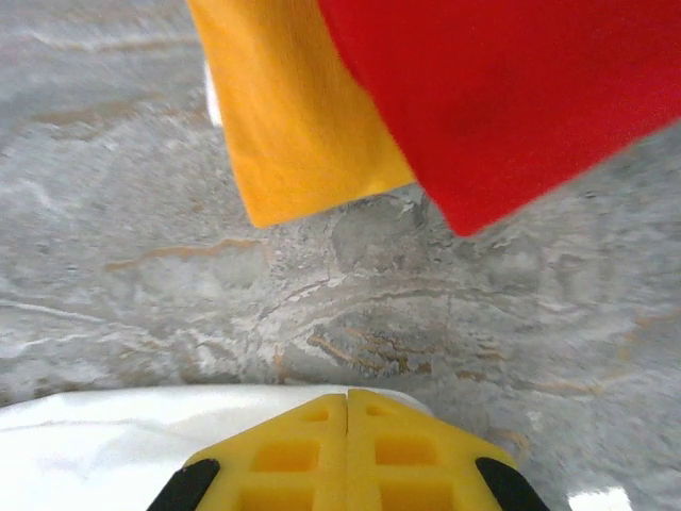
Depth reading at the yellow-orange tee at pixel (287, 106)?
Answer: 83 mm
Quick one: the point at (293, 342) nearer the lens than the red tee at pixel (511, 96)?
Answer: Nope
Next: the point at (541, 346) or the point at (355, 405), which is closer to the camera?
Answer: The point at (355, 405)
What's the depth of the point at (195, 334) in this frame?
Answer: 152 mm
Pick the farther one: the point at (248, 62) or the point at (27, 204).
Answer: The point at (27, 204)
